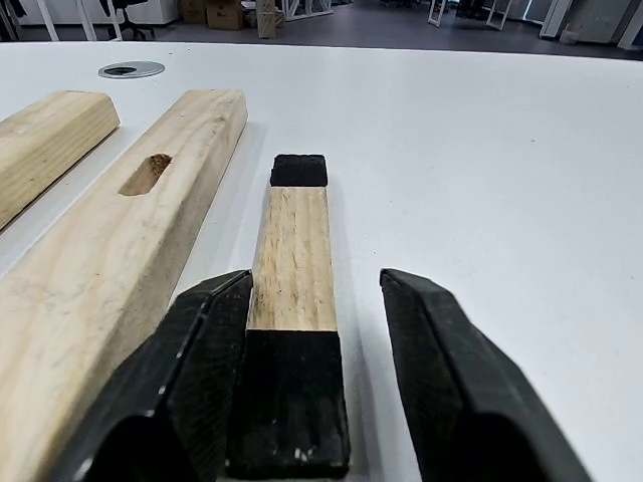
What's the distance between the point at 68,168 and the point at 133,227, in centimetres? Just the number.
9.4

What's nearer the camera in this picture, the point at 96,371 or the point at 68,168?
point at 96,371

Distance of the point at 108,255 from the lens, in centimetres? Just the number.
9.2

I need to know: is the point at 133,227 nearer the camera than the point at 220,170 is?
yes

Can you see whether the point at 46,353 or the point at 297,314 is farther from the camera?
point at 297,314

